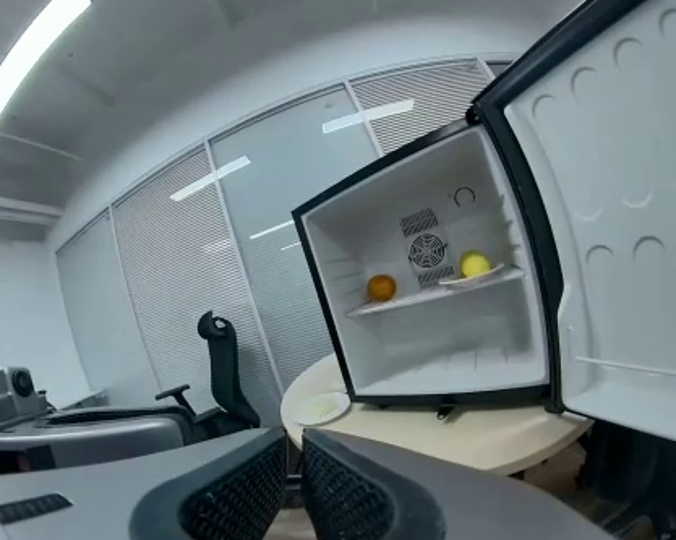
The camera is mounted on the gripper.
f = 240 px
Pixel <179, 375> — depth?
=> 1.50 m
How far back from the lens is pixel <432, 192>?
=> 0.57 m
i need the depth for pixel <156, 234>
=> 1.60 m
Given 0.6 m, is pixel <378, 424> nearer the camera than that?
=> yes
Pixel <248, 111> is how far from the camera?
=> 1.64 m
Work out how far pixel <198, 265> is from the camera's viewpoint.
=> 1.56 m
